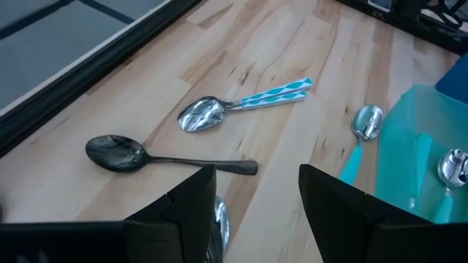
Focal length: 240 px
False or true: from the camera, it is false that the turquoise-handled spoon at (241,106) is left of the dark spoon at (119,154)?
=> true
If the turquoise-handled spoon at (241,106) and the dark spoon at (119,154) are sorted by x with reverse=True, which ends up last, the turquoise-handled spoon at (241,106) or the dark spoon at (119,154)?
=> the dark spoon
